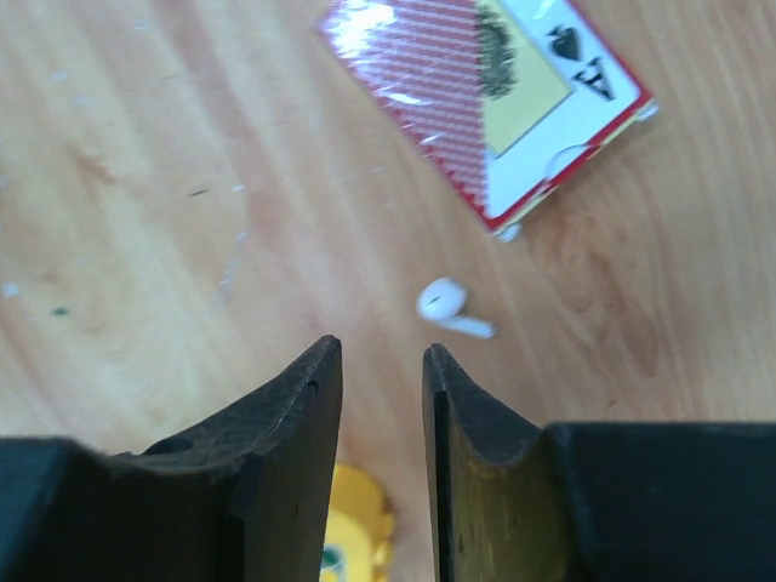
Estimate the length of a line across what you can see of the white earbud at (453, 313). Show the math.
Physical size ~ 2.8 cm
Edge pixels: (427, 287), (476, 336)
Size in pixels = sqrt((476 - 427)**2 + (336 - 287)**2) = 69 px
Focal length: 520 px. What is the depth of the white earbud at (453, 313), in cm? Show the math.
Depth = focal length * physical size / size in pixels = 520 * 2.8 / 69 = 21.1 cm
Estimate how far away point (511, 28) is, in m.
0.16
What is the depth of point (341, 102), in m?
0.19
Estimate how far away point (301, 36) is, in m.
0.19
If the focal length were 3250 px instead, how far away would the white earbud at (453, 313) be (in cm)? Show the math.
Depth = focal length * physical size / size in pixels = 3250 * 2.8 / 69 = 131.9 cm
